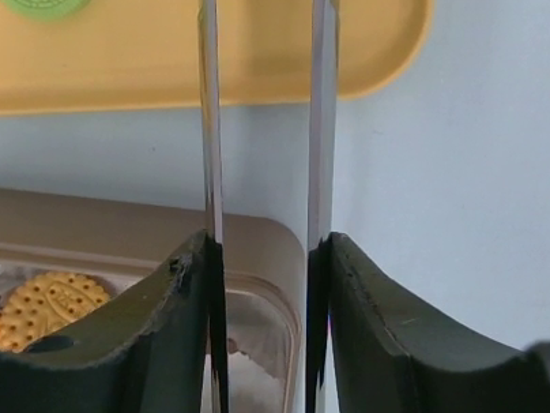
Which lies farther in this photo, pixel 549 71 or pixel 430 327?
pixel 549 71

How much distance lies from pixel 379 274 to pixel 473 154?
5.06 inches

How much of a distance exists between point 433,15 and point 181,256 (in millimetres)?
141

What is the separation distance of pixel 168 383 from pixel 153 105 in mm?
143

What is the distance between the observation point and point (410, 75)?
0.21 meters

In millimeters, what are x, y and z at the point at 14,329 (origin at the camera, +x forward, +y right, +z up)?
(226, -110, -52)

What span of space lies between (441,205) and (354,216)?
0.04m

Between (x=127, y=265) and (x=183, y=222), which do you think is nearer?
(x=127, y=265)

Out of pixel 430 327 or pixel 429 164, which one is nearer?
pixel 430 327

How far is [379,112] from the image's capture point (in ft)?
0.70

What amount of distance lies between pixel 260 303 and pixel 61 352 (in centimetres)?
16.8

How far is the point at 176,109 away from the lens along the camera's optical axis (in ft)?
0.72

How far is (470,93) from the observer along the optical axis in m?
0.21

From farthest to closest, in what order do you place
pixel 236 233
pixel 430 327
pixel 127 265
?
1. pixel 236 233
2. pixel 127 265
3. pixel 430 327

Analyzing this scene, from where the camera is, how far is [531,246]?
9.05 inches

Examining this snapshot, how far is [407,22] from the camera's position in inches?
7.75

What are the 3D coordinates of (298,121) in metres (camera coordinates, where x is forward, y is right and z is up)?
(0.218, 0.010, 0.035)

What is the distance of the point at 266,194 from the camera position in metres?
0.23

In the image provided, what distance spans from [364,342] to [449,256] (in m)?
0.16

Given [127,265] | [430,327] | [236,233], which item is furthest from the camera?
[236,233]

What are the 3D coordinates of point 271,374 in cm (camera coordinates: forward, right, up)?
(23.5, -0.1, -7.3)

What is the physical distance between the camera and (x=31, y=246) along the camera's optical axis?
19.3cm

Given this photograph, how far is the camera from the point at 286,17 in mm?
201
